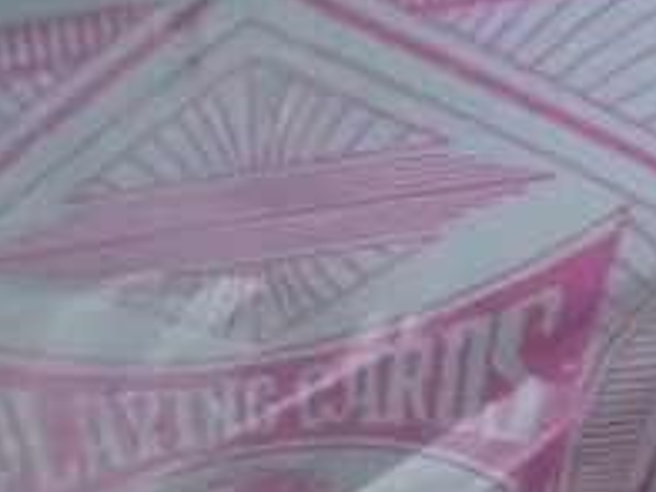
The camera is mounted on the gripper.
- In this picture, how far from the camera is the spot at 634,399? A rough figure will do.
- roughly 8 centimetres
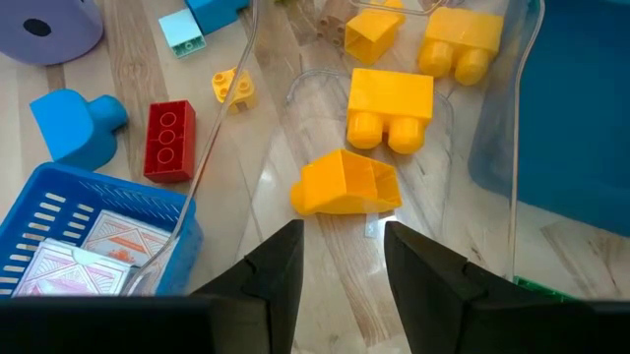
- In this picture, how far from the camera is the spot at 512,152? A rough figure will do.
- roughly 20 centimetres
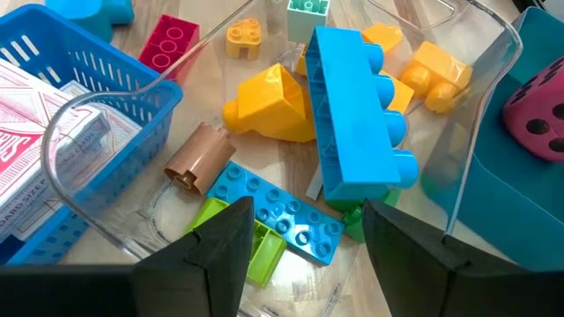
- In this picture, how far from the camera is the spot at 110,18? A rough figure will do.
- roughly 24 centimetres
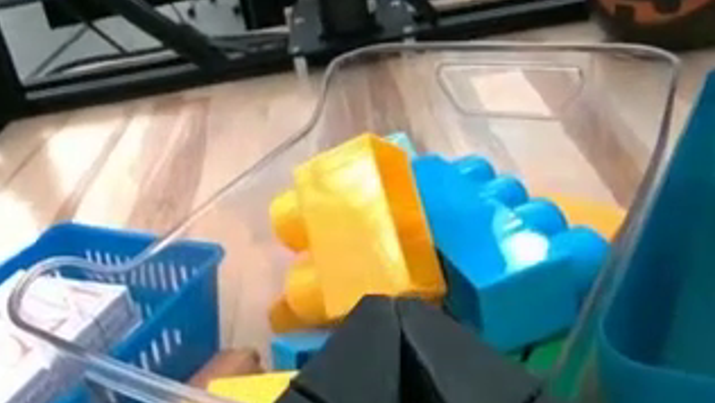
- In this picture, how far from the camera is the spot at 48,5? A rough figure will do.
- roughly 109 centimetres
